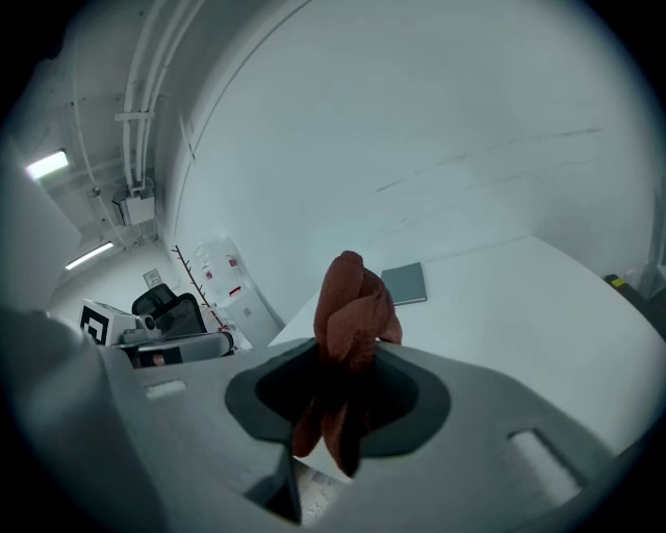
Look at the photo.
Of point (327, 195) and point (430, 361), the one with the larger depth is point (327, 195).
Point (440, 198) has a depth from the camera of 18 inches.
Point (327, 195) lies at a distance from point (386, 178) of about 10 inches.
Comparing point (260, 280) with point (349, 303), the object at greater depth is point (260, 280).
Of point (225, 186) and point (386, 178), nearest the camera position is point (386, 178).
Taking depth into account, point (349, 303) and point (260, 280) are 47 inches apart.
The straight-line distance between point (430, 361) and point (440, 198) is 22 inches.
